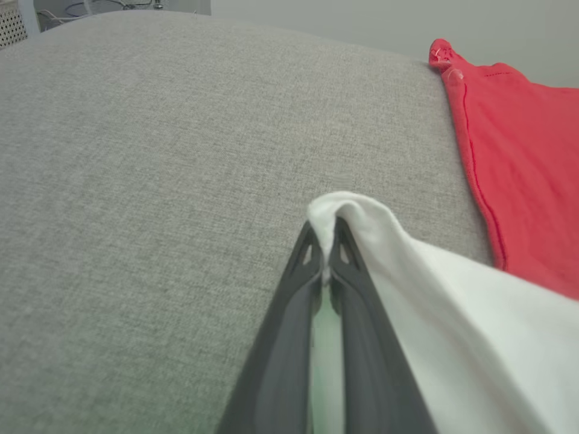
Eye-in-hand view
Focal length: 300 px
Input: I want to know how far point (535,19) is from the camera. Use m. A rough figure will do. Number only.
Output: 0.41
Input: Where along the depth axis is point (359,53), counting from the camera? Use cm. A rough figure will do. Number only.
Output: 26
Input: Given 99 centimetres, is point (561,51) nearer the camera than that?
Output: yes
